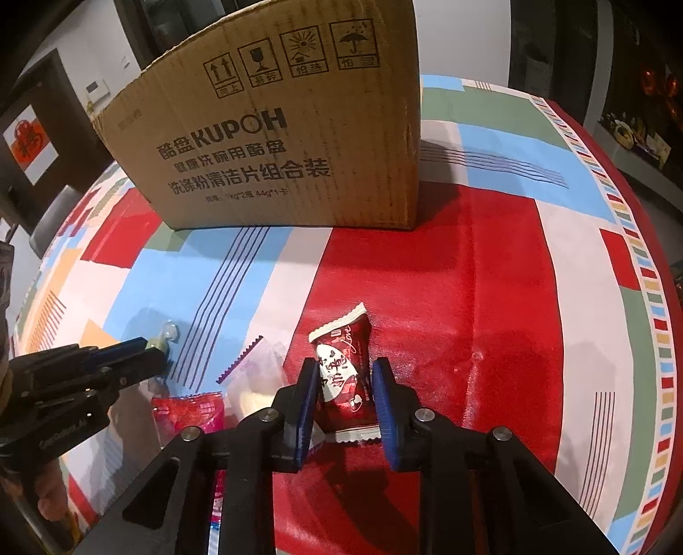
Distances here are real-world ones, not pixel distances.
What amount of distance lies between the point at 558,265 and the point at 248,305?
215mm

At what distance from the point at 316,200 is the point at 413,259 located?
0.071 m

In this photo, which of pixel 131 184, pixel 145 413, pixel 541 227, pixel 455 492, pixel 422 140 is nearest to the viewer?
pixel 455 492

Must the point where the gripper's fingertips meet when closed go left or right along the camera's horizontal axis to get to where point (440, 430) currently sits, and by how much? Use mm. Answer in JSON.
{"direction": "right", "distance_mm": 28}

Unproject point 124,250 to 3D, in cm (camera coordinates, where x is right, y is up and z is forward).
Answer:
(-27.5, 5.4, 24.0)

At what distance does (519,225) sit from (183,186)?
254 millimetres

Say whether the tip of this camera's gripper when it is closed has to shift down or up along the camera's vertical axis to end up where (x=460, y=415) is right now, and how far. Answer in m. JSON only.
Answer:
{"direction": "down", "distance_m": 0.023}

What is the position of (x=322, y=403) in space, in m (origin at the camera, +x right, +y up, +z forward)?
(-0.010, -0.048, 0.109)

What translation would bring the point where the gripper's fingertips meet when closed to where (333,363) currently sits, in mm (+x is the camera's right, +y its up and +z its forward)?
(-6, 6, -15)

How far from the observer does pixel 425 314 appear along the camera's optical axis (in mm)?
140

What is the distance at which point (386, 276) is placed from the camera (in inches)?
6.16

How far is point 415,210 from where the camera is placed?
155 millimetres

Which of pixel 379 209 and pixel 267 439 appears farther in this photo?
pixel 379 209

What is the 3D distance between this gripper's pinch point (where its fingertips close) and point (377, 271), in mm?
61

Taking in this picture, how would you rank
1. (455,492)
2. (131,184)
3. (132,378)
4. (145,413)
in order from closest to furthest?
(455,492) → (132,378) → (145,413) → (131,184)

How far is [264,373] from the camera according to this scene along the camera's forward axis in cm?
13.0

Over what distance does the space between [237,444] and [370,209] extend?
143 millimetres

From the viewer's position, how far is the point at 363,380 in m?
0.111

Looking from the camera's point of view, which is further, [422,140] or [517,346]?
[422,140]

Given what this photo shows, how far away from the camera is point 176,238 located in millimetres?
219

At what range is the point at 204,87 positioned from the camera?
8.9cm

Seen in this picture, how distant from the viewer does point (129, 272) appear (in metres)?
0.214

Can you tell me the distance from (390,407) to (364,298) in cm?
7.7

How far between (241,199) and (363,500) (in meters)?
0.198

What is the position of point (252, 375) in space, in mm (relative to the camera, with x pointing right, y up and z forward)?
(-50, -44, 131)

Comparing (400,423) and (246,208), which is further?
(246,208)

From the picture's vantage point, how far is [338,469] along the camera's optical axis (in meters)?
0.107
